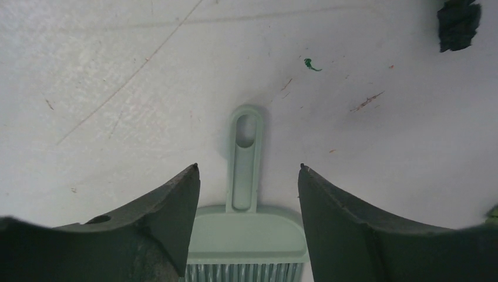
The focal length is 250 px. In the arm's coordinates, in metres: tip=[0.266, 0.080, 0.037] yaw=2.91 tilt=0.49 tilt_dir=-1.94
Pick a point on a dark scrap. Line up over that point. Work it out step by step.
Dark scrap: at (458, 16)
Going straight down, the gripper lands at: (245, 150)
Offset right in the image ~ 0.115 m
Offset up in the image ~ 0.083 m
Image right, in the arm's axes = (cos(yaw), sin(yaw)) = (cos(2.91), sin(2.91)) = (-0.973, 0.230)
Image up, in the arm's axes = (-sin(yaw), cos(yaw)) = (-0.230, -0.973)
Move = offset right * image right + offset up * image up = 0.115 * (-0.973, 0.230) + 0.083 * (-0.230, -0.973) = (-0.131, -0.054) m
Goal = tip + move = (0.266, 0.080) + (-0.131, -0.054) = (0.135, 0.026) m
Distance to move = sqrt((-0.131)**2 + (-0.054)**2) = 0.142 m
Lined up to begin with (within 0.02 m)? 0.142 >= 0.02, so no
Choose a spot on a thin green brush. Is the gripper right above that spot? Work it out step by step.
Thin green brush: at (248, 248)
Going straight down, the gripper lands at: (245, 150)
Offset right in the image ~ 0.001 m
Offset up in the image ~ -0.093 m
Image right, in the arm's axes = (cos(yaw), sin(yaw)) = (cos(2.91), sin(2.91)) = (-0.973, 0.230)
Image up, in the arm's axes = (-sin(yaw), cos(yaw)) = (-0.230, -0.973)
Move = offset right * image right + offset up * image up = 0.001 * (-0.973, 0.230) + (-0.093) * (-0.230, -0.973) = (0.020, 0.091) m
Goal = tip + move = (0.266, 0.080) + (0.020, 0.091) = (0.286, 0.171) m
Distance to move = sqrt(0.020**2 + 0.091**2) = 0.093 m
Lined up (within 0.02 m)? 0.093 >= 0.02, so no
